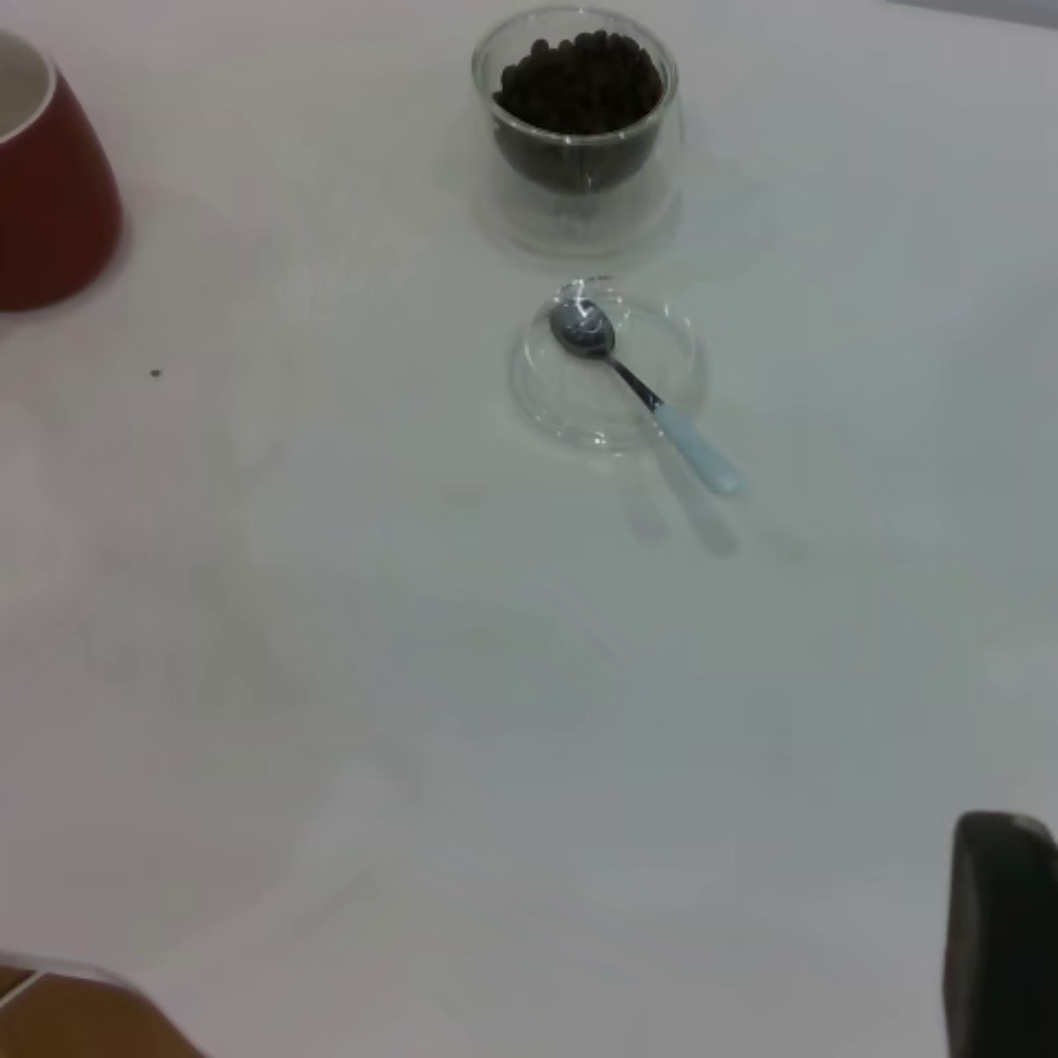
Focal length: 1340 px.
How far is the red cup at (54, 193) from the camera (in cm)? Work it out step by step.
Physical size ≈ 10.0 cm
Edges: (54, 65), (54, 300)
Size in the image = 300 − 65 = 235 px
Distance from the camera = focal length × physical size / size in the image = 1340 × 10.0 / 235 = 57.0 cm
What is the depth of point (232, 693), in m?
0.485
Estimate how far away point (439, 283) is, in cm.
59.4
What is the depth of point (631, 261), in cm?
61.1
